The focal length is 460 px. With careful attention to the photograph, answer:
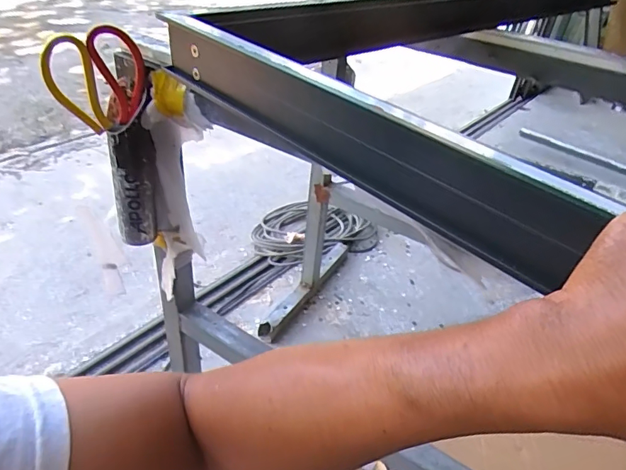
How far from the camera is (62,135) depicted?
6.903ft

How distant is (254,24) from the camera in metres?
0.50

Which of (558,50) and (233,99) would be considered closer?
(233,99)

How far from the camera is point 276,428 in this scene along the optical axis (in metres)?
0.25

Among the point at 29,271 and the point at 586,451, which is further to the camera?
the point at 29,271

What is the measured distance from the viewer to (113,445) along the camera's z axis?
26.4cm

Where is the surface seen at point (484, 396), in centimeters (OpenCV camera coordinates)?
(6.9, 6.5, 18.6)

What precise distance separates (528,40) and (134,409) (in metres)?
0.70

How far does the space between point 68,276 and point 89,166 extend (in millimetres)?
697

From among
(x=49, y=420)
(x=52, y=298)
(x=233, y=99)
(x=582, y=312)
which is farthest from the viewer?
(x=52, y=298)

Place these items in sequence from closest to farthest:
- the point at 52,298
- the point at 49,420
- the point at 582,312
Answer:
1. the point at 582,312
2. the point at 49,420
3. the point at 52,298

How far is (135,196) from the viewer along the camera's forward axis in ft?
1.86

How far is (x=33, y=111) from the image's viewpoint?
2118 millimetres

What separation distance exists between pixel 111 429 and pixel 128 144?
353mm

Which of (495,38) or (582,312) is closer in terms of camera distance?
(582,312)

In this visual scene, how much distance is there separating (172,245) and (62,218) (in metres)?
1.11

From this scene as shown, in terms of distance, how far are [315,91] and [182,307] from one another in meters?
0.53

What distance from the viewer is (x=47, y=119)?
2138 mm

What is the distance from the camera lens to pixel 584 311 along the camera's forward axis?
0.18m

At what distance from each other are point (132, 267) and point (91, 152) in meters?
0.83

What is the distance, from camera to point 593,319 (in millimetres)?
174

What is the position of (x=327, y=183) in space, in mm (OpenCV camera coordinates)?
(34, -118, 1068)

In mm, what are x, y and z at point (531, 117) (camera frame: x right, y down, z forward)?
(1230, -662, 2610)
